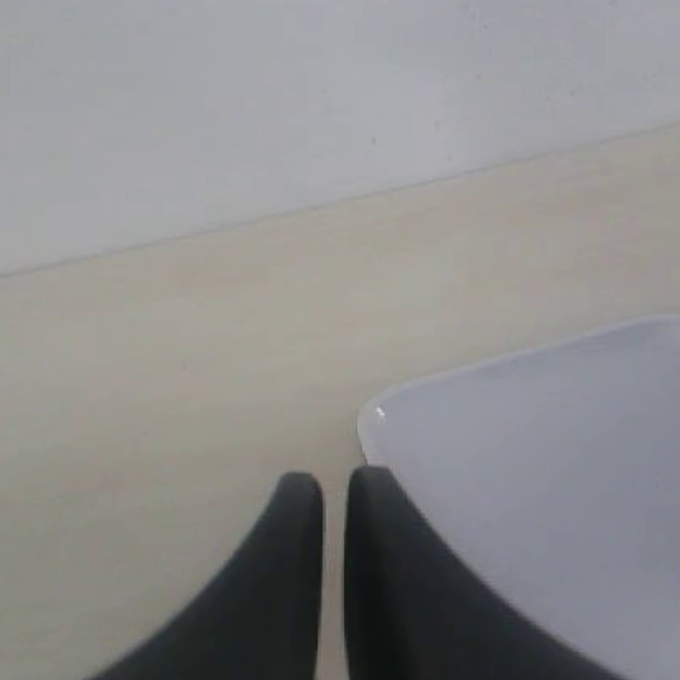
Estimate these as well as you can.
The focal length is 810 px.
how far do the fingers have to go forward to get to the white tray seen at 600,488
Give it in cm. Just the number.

22.2

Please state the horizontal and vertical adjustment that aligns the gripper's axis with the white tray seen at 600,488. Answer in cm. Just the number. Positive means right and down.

+11.9, +11.6

